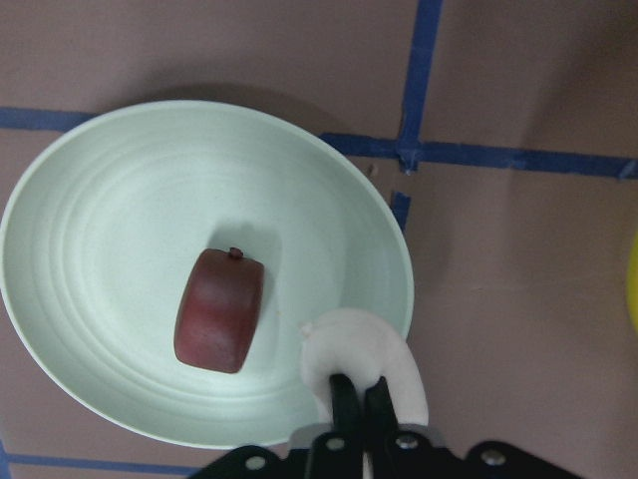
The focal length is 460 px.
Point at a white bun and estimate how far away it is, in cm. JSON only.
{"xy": [364, 352], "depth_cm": 15.5}
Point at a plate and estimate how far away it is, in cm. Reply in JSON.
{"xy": [100, 229], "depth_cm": 23.2}
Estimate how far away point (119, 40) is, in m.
0.200
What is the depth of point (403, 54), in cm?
20.1
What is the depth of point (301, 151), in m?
0.204
